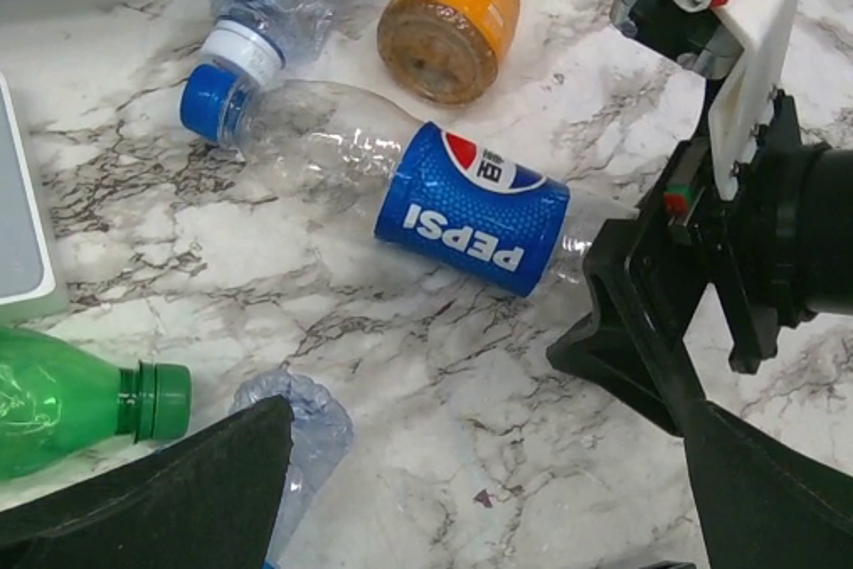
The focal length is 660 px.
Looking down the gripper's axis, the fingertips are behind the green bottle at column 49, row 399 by 1.8 inches.
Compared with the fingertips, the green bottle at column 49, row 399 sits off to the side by 6.1 inches left.
